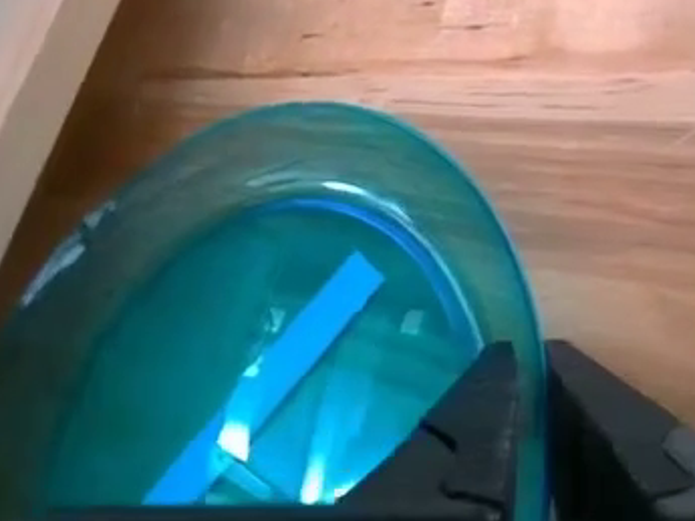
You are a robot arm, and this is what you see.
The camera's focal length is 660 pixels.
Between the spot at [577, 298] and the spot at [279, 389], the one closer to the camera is the spot at [577, 298].
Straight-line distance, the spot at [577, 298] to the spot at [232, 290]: 82 mm.
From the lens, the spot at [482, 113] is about 142 mm away.
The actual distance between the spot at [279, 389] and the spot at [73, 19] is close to 105 mm.
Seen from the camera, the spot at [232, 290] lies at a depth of 161 mm.
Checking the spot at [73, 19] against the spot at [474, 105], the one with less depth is the spot at [474, 105].
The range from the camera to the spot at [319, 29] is 189 mm.
